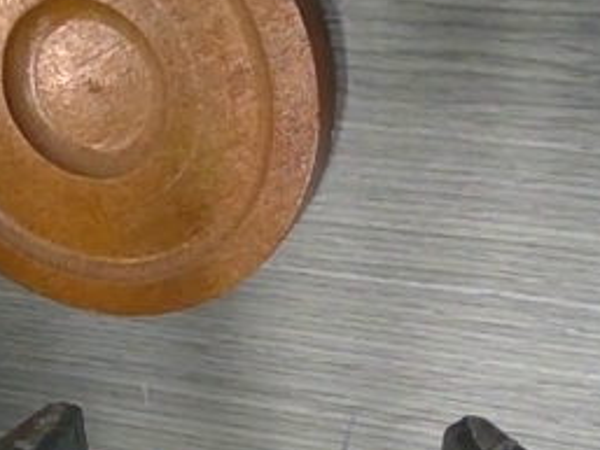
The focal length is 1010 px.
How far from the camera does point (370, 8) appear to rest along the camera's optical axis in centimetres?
20.9

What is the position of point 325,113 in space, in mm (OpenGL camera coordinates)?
(5, 23, -212)

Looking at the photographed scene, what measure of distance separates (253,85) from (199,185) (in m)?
0.027

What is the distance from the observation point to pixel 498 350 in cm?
23.3

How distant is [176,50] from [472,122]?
6.3 centimetres

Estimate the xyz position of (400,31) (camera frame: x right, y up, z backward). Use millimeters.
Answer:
(20, 39, -209)

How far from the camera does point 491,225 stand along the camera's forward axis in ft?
0.725

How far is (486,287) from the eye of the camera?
8.93 inches

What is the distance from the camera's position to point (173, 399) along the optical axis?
0.265 m

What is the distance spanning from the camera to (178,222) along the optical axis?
230 mm

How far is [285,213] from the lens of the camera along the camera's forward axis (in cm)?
21.8

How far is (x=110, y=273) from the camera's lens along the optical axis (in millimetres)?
241

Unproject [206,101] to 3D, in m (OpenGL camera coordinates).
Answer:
(-0.020, 0.026, -0.216)

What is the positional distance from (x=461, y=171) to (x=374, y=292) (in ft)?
0.119

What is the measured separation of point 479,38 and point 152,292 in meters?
0.093

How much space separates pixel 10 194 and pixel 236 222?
0.191 ft

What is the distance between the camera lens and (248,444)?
264 mm

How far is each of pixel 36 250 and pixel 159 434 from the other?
6.3 cm
